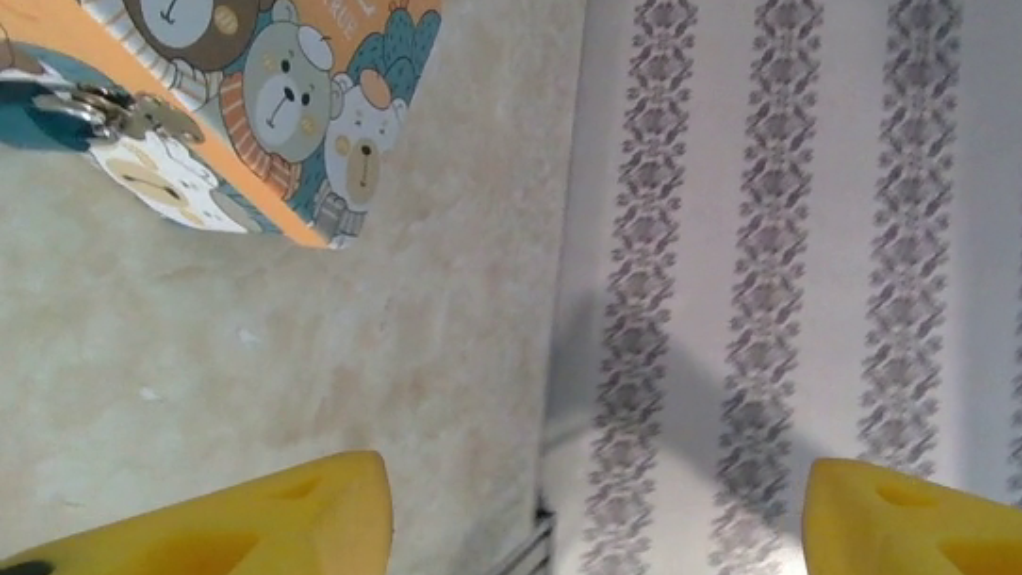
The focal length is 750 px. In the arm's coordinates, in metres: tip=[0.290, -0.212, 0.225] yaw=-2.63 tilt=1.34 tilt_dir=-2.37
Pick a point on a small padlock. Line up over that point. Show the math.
Small padlock: at (66, 115)
Going straight down, the gripper lands: left of the image
Offset right in the image ≈ 0.089 m
Offset up in the image ≈ 0.040 m
Image right, in the arm's axes = (cos(yaw), sin(yaw)) = (cos(-2.63), sin(-2.63)) = (-0.872, -0.490)
Image up, in the arm's axes = (-sin(yaw), cos(yaw)) = (0.490, -0.872)
Move = offset right × image right + offset up × image up = 0.089 × (-0.872, -0.490) + 0.040 × (0.490, -0.872) = (-0.058, -0.078) m
Target = tip + move = (0.290, -0.212) + (-0.058, -0.078) = (0.232, -0.290) m
Length of the move = √((-0.058)² + (-0.078)²) = 0.097 m
Lined up already (within 0.02 m)? 0.097 ≥ 0.02, so no
